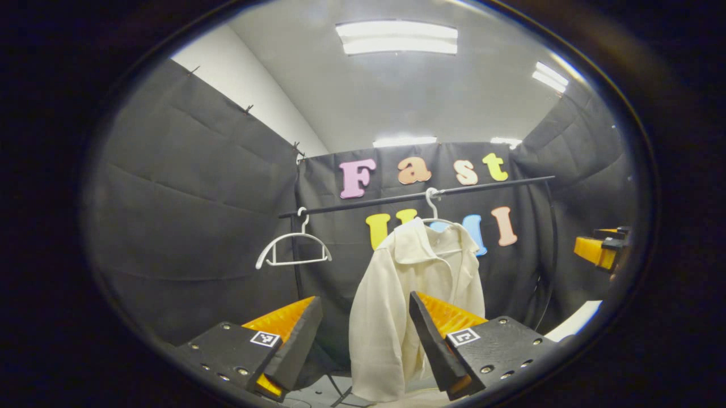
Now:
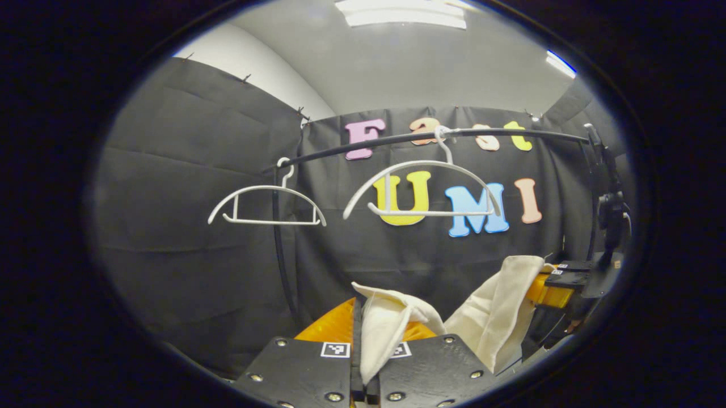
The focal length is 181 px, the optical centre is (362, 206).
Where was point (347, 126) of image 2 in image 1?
[341, 165]
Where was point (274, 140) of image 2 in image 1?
[275, 177]
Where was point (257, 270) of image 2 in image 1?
[265, 298]
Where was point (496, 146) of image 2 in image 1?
[474, 180]
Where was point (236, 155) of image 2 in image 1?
[243, 191]
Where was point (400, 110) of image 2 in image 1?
[389, 150]
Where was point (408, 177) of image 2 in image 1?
[397, 214]
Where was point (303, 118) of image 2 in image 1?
[298, 153]
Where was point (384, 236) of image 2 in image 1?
hidden
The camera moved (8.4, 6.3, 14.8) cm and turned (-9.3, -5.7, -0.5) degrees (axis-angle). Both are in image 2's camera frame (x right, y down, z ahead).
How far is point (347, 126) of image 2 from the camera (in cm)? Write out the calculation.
In image 1: (341, 165)
Lens distortion: too large to triangulate
Estimated depth ≈ 128.4 cm
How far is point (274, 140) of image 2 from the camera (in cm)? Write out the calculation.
In image 1: (275, 177)
Lens distortion: too large to triangulate
Estimated depth ≈ 107.1 cm
